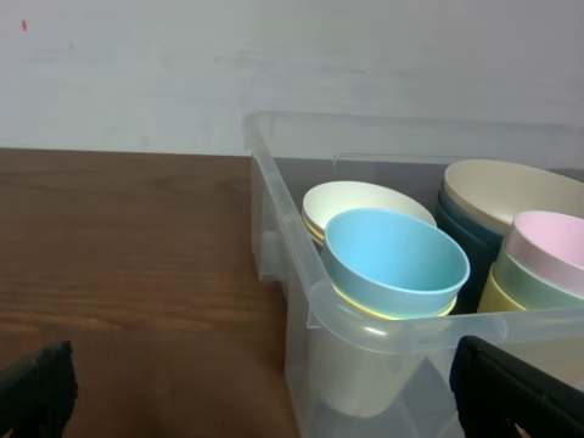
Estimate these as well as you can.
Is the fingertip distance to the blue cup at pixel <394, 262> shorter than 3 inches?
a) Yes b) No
b
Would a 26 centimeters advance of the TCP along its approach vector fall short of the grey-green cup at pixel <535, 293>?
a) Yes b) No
b
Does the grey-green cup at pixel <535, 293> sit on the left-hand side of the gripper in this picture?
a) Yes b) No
b
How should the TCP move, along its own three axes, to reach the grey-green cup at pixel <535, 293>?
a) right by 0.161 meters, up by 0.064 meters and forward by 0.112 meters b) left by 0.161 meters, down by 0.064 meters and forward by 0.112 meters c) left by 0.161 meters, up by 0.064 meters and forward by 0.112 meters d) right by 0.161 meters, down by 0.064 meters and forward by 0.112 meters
d
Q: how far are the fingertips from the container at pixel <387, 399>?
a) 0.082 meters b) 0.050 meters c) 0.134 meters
c
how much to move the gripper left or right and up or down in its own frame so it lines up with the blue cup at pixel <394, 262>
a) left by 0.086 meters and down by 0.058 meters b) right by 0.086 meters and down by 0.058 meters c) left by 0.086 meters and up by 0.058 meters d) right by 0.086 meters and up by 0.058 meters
b
